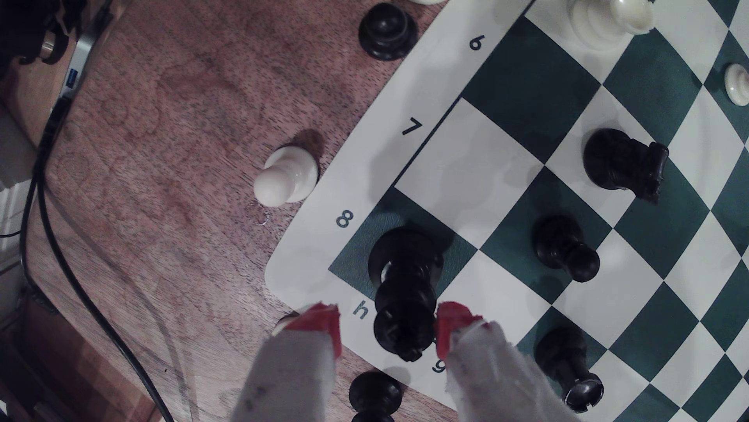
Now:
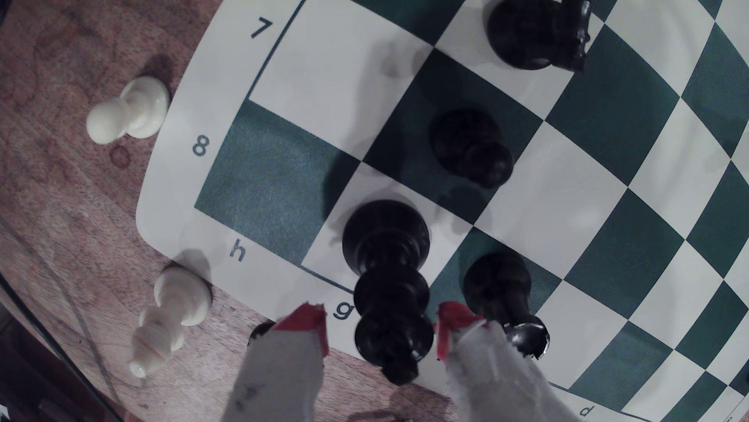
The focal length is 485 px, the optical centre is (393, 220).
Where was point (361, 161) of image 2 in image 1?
[478, 249]
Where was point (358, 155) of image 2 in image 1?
[476, 244]
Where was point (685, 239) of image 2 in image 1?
[699, 321]
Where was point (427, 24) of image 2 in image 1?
[541, 145]
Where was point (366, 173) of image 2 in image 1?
[480, 259]
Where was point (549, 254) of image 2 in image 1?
[601, 329]
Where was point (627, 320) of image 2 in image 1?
[649, 383]
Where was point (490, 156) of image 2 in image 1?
[586, 259]
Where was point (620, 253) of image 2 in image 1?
[651, 330]
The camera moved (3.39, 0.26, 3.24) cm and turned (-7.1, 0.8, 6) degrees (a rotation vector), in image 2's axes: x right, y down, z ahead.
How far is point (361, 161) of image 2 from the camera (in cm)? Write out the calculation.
Same point in image 1: (478, 249)
Lens distortion: small
With the camera's turn undone = (478, 249) rotated by (7.1, -0.8, -6) degrees = (471, 180)
Shift in x = 471 - 361 = 110 px
Pixels from centre = 471 - 393 = 78 px
Depth = (focal length · move right - pixels from centre · move ahead) / shift = (485 · 3.39 - 78 · 3.24) / 110 = (1644.15 - 252.72) / 110 = 1391.43 / 110 = 12.6 cm
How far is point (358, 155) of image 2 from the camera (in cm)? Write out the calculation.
Same point in image 1: (476, 244)
Lens distortion: small
With the camera's turn undone = (476, 244) rotated by (7.1, -0.8, -6) degrees = (468, 175)
Shift in x = 468 - 358 = 110 px
Pixels from centre = 468 - 393 = 75 px
Depth = (focal length · move right - pixels from centre · move ahead) / shift = (485 · 3.39 - 75 · 3.24) / 110 = (1644.15 - 243) / 110 = 1401.15 / 110 = 12.7 cm
